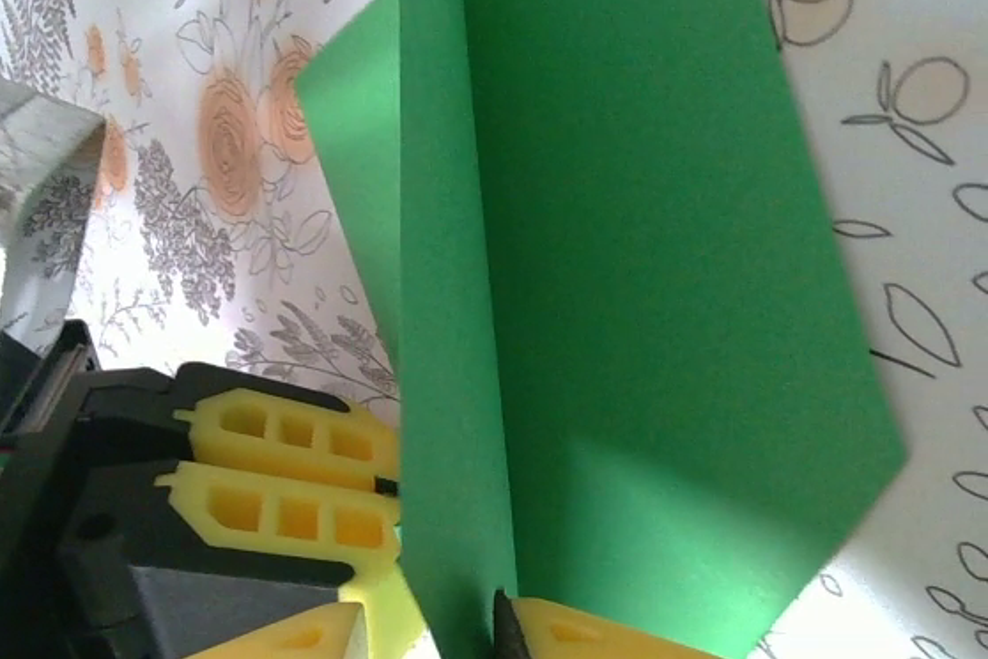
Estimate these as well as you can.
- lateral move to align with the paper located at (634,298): 3.1 centimeters right
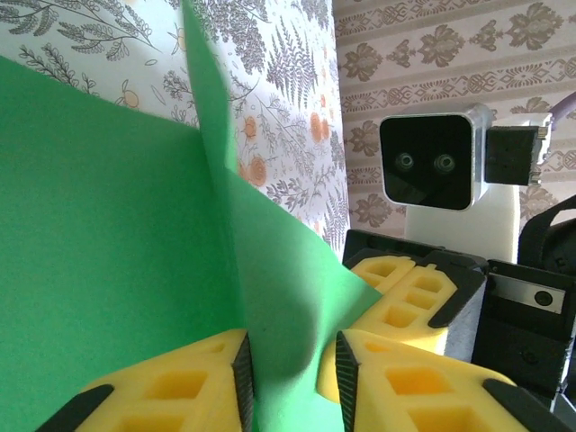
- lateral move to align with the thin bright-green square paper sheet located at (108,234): 8.6 centimeters left
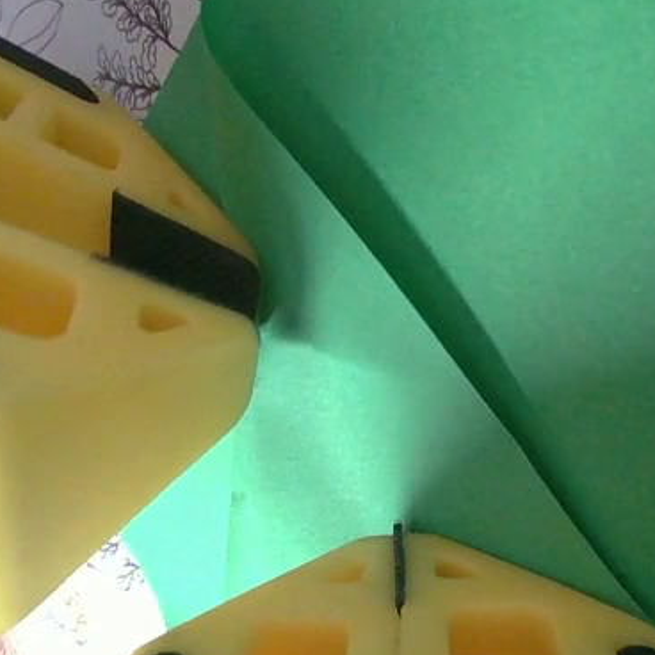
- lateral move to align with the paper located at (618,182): 2.1 centimeters right
